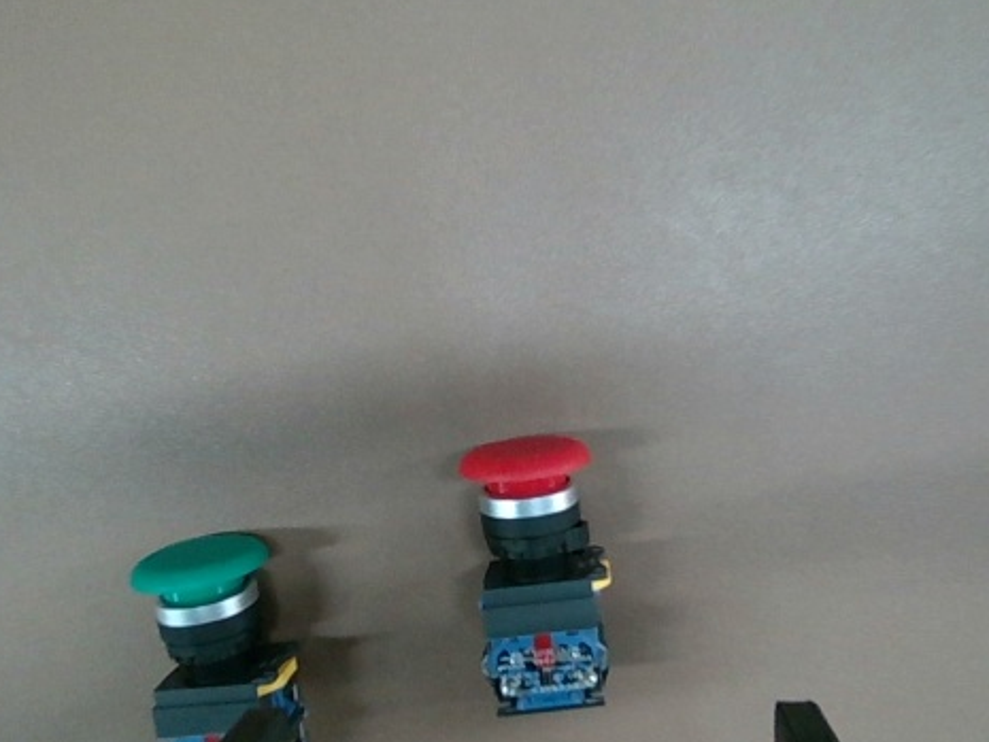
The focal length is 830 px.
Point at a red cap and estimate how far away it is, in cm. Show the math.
Pixel: (520, 468)
Edge pixels: (460, 473), (589, 460)
Span in pixels = √((589 - 460)² + (473 - 460)²) = 130 px
Physical span ≈ 3.7 cm
Depth = focal length × physical span / span in pixels = 830 × 3.7 / 130 = 23.6 cm
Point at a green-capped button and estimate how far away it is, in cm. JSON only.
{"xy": [203, 570], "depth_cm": 23.6}
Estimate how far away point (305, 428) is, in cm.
26.1
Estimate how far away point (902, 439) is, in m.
0.258
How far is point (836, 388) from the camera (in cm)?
25.7
